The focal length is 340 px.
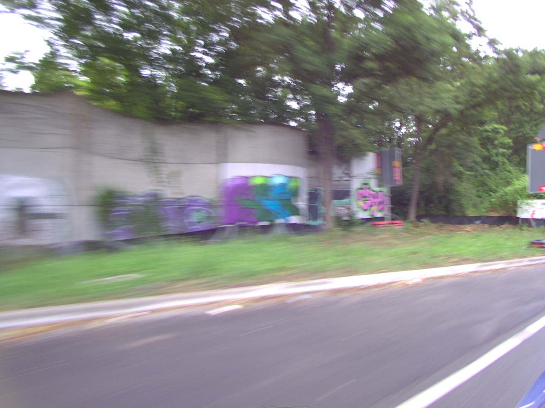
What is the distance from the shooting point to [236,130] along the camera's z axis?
12361 mm

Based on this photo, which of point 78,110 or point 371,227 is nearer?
point 78,110

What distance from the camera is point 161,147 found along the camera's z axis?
489 inches

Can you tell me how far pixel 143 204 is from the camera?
1205 cm

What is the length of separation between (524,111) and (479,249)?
30325 mm

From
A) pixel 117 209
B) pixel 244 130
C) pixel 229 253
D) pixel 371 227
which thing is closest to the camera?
pixel 229 253

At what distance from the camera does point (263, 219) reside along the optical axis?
12569mm

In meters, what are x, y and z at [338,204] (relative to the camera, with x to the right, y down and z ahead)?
(3.88, 0.01, 19.71)

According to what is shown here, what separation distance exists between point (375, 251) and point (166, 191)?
7889 millimetres

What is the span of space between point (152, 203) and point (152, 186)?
59 cm

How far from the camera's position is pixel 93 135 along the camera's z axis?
10.4 m

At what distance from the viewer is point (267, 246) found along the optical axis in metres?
8.72

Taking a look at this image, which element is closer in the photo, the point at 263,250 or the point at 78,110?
the point at 263,250

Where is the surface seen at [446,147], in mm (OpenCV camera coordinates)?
(9836, -3085, 18656)

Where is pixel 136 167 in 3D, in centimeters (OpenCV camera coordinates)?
(-469, -122, 1187)

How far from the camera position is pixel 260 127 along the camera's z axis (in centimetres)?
1249

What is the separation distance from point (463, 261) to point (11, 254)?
9146mm

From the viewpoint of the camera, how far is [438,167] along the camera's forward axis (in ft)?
64.1

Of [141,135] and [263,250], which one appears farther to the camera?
[141,135]

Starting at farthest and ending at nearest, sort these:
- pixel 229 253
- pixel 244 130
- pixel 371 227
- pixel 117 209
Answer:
pixel 371 227, pixel 244 130, pixel 117 209, pixel 229 253

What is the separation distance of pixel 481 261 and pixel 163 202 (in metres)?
10.1

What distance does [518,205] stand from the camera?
20486 mm

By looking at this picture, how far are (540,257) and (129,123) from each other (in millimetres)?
12984
